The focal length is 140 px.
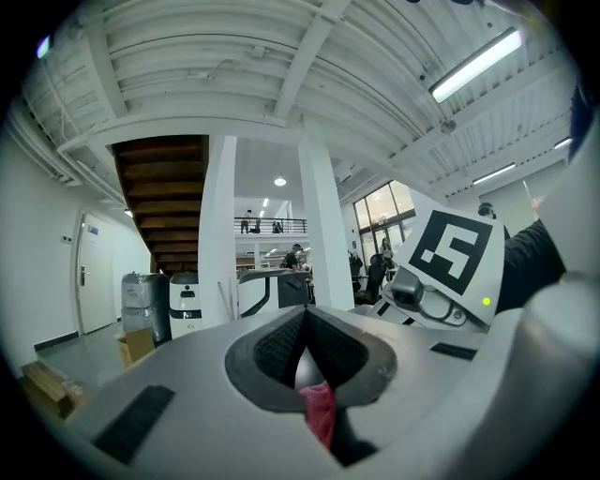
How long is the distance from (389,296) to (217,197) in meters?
1.303

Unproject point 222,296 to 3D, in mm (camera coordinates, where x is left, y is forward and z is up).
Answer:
(678, 1038, -515)

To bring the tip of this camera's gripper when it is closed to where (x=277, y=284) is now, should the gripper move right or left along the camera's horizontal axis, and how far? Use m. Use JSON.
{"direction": "left", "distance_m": 0.245}

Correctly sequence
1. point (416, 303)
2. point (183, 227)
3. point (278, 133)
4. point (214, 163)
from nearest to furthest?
point (416, 303), point (214, 163), point (278, 133), point (183, 227)

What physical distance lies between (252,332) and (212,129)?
166.2cm

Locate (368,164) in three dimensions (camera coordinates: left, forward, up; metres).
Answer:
(-0.953, 1.829, 1.038)

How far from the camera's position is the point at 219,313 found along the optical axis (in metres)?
0.934

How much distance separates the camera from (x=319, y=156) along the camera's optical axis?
1.214 m

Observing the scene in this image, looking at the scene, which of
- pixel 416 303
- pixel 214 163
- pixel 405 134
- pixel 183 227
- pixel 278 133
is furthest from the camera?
pixel 183 227

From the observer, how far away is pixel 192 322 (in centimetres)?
116.8

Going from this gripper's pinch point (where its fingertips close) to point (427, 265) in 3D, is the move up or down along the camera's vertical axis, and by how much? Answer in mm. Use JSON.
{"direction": "up", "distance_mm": 30}

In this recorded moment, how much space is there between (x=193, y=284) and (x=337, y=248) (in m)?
1.560

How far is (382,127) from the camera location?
1.418 metres

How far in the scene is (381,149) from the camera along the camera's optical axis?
1.824 metres

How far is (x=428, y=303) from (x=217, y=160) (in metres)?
1.477

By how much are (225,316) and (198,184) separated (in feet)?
5.323

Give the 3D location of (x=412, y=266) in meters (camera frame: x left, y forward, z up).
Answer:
(-0.091, 0.099, -0.026)

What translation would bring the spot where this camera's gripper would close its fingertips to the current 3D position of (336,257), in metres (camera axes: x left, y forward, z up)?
(-0.233, 0.913, -0.108)

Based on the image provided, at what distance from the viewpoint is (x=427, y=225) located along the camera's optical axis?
9.7cm

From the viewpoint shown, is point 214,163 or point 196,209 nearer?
point 214,163

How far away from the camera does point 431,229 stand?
9.2 centimetres

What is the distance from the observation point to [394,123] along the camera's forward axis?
4.374 feet

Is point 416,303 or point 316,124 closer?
point 416,303

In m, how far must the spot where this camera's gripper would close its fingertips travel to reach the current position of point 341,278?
0.972

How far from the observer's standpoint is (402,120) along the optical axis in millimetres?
1265

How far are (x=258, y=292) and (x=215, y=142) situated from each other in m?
1.493

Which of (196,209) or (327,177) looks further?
(196,209)
